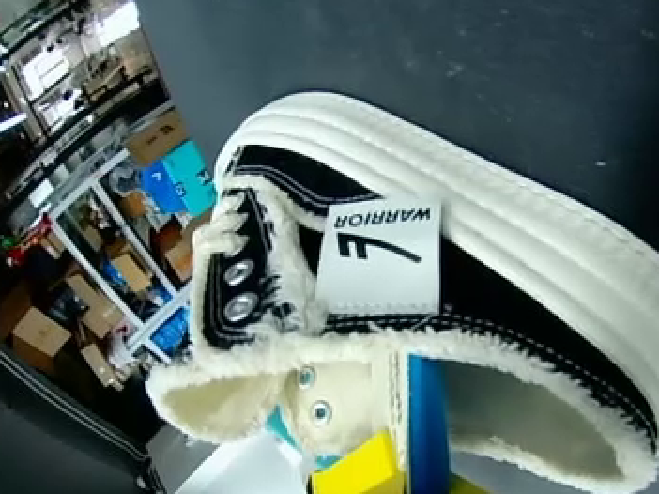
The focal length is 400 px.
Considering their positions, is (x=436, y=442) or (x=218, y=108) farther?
(x=218, y=108)

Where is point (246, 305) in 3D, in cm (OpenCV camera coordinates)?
(-2.6, 1.7, 11.8)

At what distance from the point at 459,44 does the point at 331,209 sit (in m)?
0.06

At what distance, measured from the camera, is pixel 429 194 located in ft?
0.38

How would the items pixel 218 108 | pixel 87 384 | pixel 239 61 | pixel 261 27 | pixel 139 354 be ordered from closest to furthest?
pixel 261 27 → pixel 239 61 → pixel 218 108 → pixel 139 354 → pixel 87 384

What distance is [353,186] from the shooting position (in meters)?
0.13

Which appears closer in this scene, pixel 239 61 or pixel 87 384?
pixel 239 61

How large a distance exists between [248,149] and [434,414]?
14.4 centimetres

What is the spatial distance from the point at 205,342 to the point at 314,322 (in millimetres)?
35

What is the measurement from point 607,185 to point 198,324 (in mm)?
125

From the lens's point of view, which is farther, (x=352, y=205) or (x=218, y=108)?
(x=218, y=108)

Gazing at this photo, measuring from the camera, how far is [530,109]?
95 millimetres

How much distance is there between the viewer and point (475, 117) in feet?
0.38

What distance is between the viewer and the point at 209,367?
0.11m

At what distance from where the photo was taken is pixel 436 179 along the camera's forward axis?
0.12 m

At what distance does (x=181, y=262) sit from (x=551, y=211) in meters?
3.00

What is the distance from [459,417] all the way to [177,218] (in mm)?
2942

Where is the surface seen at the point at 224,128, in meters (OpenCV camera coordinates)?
(-0.099, -0.109, 0.343)

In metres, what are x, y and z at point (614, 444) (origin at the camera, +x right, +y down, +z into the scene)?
(0.068, 0.046, 0.068)

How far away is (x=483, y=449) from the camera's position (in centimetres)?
12.3

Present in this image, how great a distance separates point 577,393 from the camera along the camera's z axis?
0.07 metres

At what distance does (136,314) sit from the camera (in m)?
2.78

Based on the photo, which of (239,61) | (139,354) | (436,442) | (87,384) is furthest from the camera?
(87,384)
